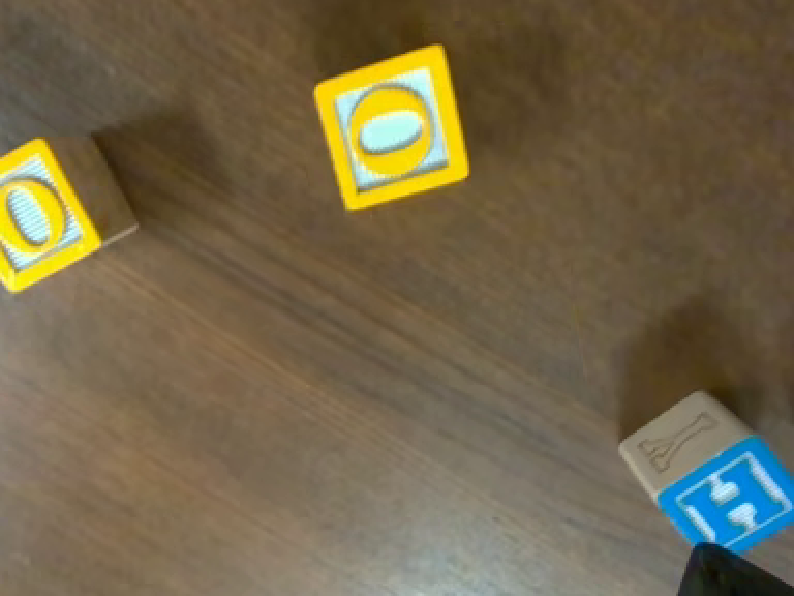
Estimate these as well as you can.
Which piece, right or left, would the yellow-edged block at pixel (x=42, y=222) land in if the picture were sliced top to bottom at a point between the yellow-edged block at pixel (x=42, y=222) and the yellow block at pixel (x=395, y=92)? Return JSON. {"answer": "left"}
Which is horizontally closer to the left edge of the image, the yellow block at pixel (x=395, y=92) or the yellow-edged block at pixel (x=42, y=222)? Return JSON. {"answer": "the yellow-edged block"}
